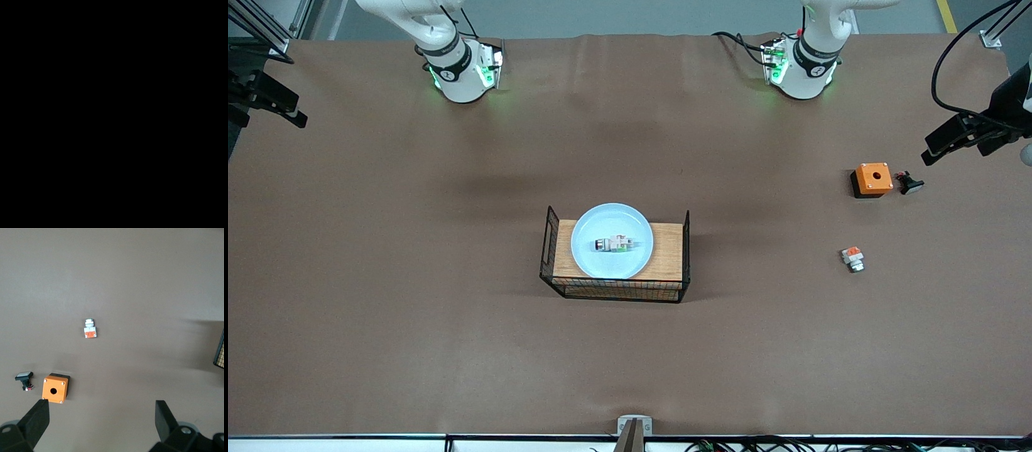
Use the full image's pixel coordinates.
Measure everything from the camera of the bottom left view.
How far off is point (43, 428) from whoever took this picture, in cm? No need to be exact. 14 centimeters.
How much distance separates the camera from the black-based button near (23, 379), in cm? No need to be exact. 62 centimeters.
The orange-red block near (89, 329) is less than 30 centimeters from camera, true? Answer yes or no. No.
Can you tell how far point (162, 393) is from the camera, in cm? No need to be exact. 65 centimeters.
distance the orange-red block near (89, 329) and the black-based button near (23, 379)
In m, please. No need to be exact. 0.29 meters.
